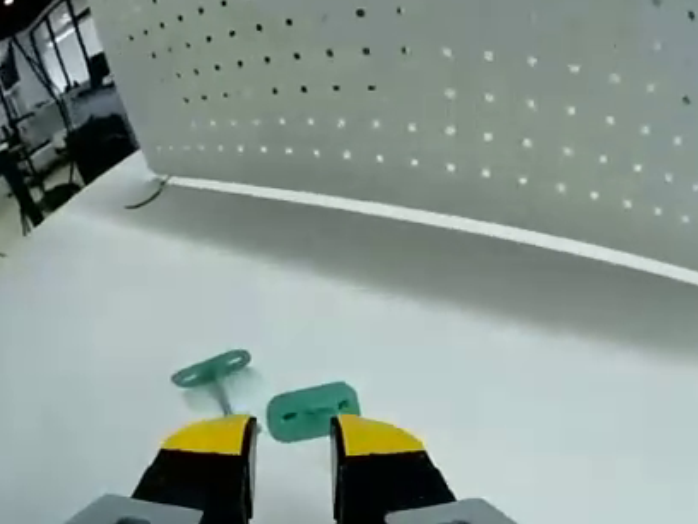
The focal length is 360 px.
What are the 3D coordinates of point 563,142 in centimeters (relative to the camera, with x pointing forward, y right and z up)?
(18.3, 13.2, 6.9)

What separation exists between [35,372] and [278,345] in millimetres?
196

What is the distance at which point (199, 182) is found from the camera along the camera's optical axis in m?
0.367

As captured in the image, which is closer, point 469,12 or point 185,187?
point 469,12

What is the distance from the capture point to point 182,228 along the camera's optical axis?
30.5cm

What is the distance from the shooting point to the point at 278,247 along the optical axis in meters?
0.266

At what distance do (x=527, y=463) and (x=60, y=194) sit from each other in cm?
344.9

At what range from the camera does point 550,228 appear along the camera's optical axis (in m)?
0.224

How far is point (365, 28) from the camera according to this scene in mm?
187

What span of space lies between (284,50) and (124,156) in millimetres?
2340

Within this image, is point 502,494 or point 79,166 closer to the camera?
point 502,494

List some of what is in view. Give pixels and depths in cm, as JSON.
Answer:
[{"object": "green hook assembly", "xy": [284, 406], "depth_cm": 16.4}, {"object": "white table", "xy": [561, 393], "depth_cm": 15.4}]

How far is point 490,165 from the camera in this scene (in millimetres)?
217

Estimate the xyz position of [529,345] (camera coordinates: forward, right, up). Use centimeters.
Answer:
(17.9, 10.1, -4.6)

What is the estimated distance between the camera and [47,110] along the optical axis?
304.8cm

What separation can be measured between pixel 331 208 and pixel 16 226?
134.49 inches

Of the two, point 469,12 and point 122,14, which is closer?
point 469,12

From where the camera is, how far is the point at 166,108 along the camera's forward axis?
0.300 metres
